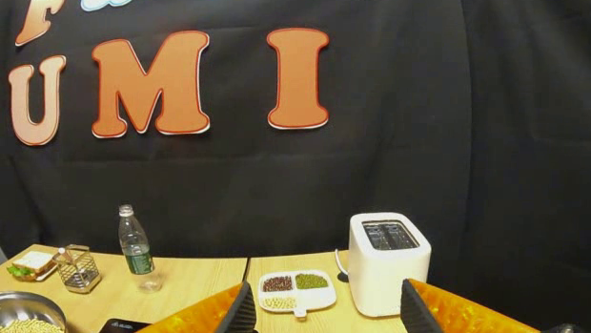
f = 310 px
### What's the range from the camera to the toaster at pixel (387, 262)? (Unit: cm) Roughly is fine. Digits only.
45

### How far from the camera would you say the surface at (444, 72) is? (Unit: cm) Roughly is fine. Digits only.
83

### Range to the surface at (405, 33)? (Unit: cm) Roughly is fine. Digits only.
81

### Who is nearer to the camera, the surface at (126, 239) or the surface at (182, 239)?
surface at (126, 239)

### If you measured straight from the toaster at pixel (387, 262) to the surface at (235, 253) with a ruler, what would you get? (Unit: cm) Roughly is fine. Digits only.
55

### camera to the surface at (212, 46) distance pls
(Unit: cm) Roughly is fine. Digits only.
75

